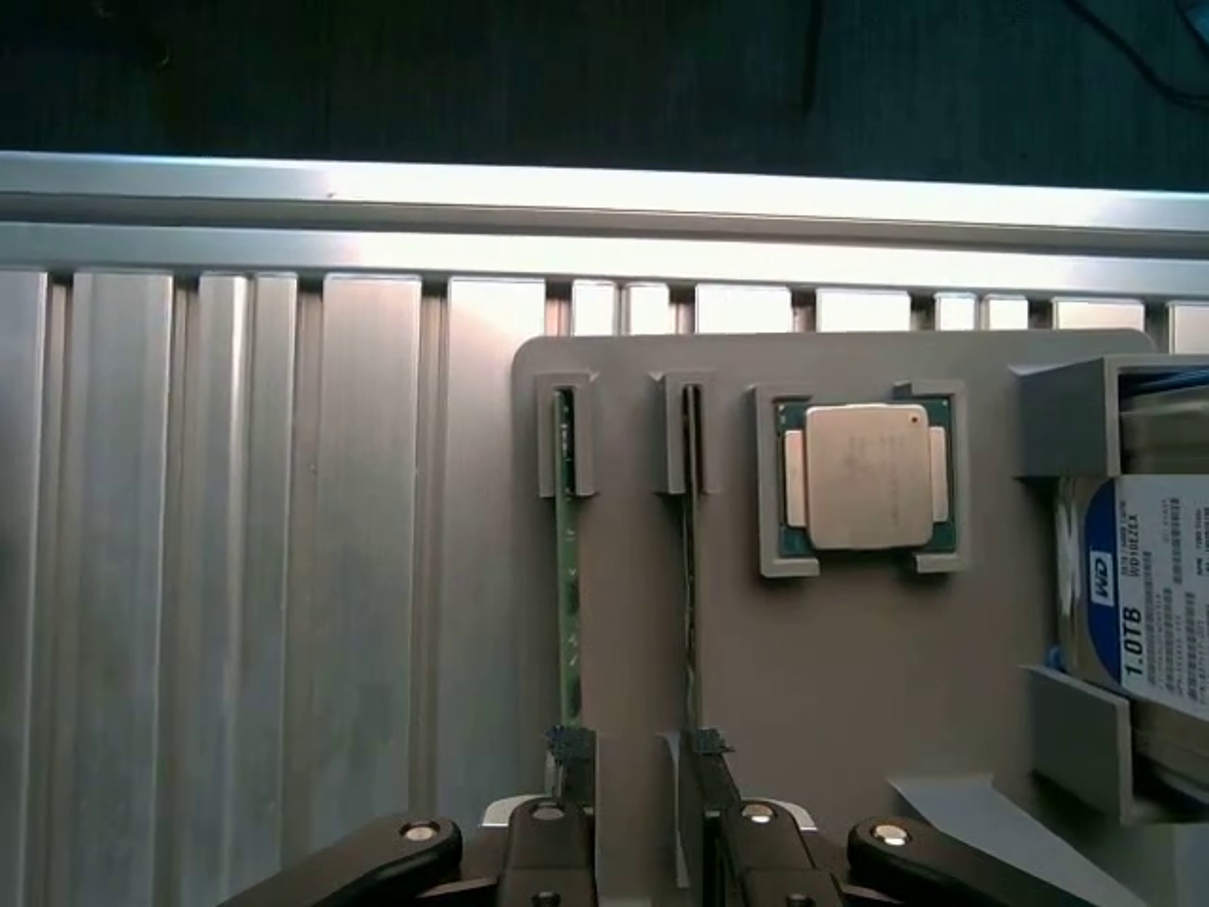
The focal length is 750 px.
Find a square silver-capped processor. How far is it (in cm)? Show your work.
Position in the image: (866, 452)
Edges: (868, 405), (868, 548)
Span in the image = 548 - 405 = 143 px
Actual span ≈ 4.3 cm
Depth = focal length * actual span / span in the image = 750 * 4.3 / 143 = 22.6 cm
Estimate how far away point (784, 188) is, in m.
0.244
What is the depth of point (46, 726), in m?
0.229
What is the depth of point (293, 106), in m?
1.086
